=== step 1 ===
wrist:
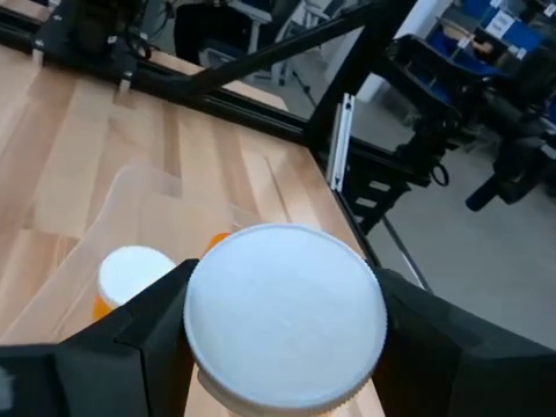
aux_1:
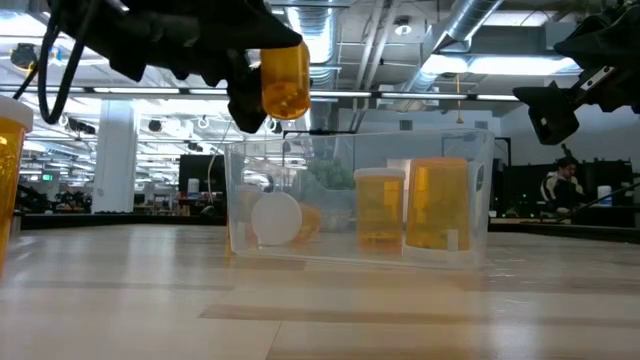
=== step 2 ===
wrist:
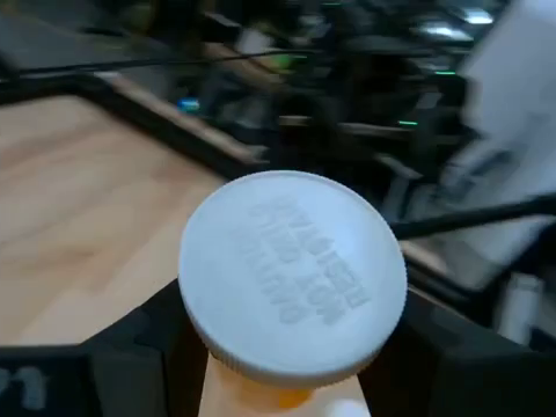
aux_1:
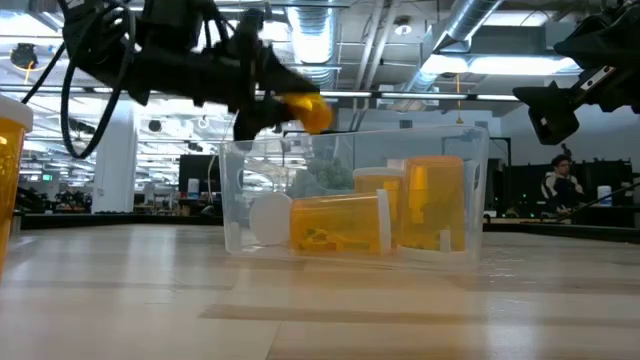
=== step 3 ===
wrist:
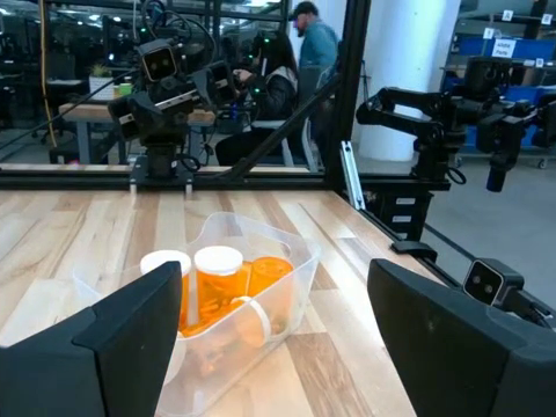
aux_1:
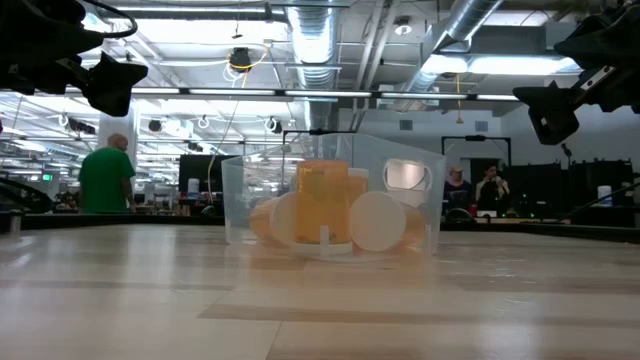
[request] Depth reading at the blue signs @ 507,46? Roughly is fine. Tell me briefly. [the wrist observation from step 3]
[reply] I'd say 390 cm.
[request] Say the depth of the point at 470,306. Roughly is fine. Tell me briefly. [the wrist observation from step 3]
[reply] 8 cm or so.
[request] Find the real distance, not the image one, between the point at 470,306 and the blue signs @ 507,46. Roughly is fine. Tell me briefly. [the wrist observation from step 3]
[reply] My estimate is 471 cm.
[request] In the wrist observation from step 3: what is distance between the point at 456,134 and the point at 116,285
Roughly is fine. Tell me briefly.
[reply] My estimate is 76 cm.
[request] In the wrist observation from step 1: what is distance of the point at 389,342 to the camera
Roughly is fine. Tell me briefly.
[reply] About 8 cm.
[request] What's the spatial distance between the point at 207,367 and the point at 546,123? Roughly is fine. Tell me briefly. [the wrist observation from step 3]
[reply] Roughly 75 cm.
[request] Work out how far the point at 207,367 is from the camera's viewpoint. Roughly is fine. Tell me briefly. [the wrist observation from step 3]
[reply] Estimated at 29 cm.
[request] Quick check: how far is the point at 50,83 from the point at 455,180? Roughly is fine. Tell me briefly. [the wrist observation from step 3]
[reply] About 336 cm.
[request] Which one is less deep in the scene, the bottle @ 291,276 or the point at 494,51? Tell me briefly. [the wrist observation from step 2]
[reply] Pretty sure it's the bottle @ 291,276.
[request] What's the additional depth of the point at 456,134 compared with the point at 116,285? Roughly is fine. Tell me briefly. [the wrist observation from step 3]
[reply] That's about 43 cm.
